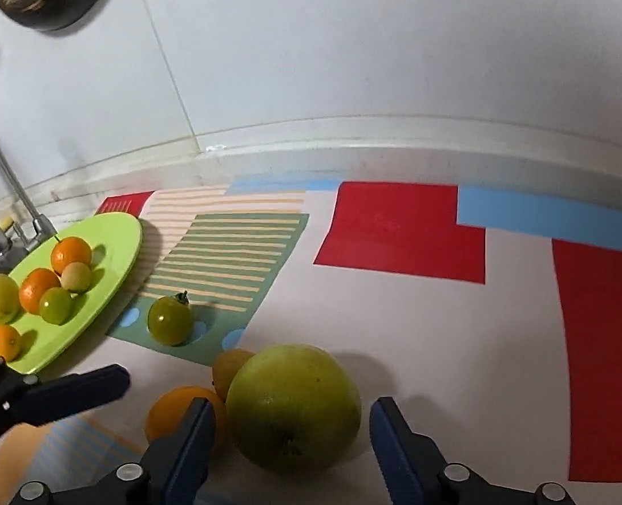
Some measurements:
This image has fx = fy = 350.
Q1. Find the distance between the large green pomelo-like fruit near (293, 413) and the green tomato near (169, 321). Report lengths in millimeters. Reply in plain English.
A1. A straight line from the large green pomelo-like fruit near (293, 413) to the green tomato near (169, 321) would be 105 mm long.

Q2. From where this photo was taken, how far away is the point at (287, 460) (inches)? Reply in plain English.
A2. Along the camera's viewing axis, the point at (287, 460) is 4.0 in out.

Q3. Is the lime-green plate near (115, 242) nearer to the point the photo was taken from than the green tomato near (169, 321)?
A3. No

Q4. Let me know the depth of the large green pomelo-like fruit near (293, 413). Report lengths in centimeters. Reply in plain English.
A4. The distance between the lens and the large green pomelo-like fruit near (293, 413) is 9.9 cm.

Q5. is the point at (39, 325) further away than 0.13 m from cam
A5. Yes

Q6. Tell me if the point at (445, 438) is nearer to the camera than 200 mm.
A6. Yes

